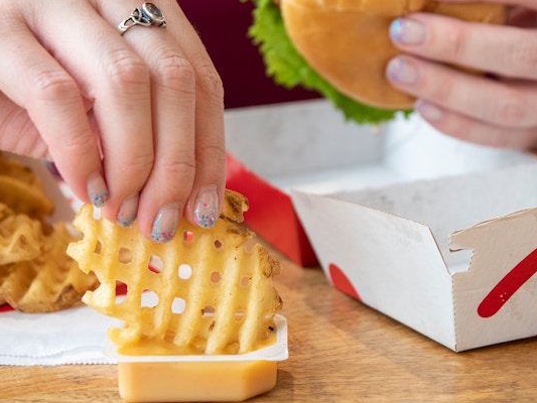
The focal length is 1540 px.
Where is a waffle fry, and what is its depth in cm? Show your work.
Position in the image: (182, 282)
Opposite edges: (68, 252), (279, 304)
Span in the image = √((279 − 68)² + (304 − 252)²) = 217 px
True span ≈ 6.2 cm
Distance from the camera = focal length × true span ÷ span in the image = 1540 × 6.2 ÷ 217 = 44.0 cm
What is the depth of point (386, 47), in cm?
58.6
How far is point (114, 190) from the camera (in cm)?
43.3
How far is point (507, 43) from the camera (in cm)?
57.9
